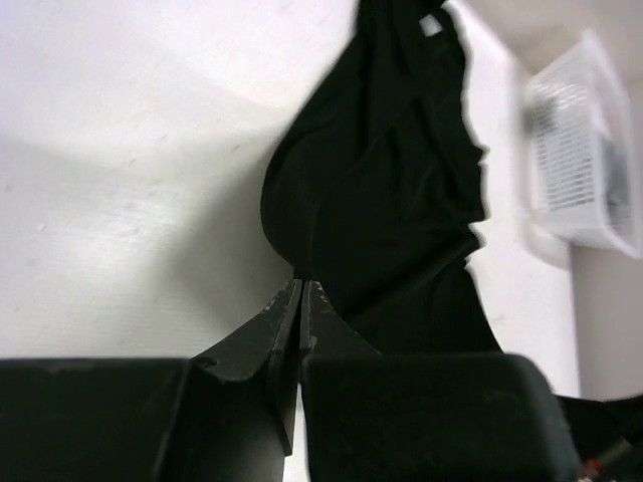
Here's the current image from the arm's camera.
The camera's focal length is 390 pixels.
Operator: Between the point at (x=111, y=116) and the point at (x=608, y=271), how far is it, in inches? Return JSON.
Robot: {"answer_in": 33.5}
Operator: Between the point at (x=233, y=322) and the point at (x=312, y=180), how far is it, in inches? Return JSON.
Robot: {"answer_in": 5.5}
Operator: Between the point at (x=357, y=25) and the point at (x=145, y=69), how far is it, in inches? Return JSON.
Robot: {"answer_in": 9.8}
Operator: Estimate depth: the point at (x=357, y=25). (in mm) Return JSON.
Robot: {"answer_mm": 416}
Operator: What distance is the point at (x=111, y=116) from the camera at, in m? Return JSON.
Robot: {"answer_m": 0.247}
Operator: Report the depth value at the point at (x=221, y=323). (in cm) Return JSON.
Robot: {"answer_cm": 27.7}
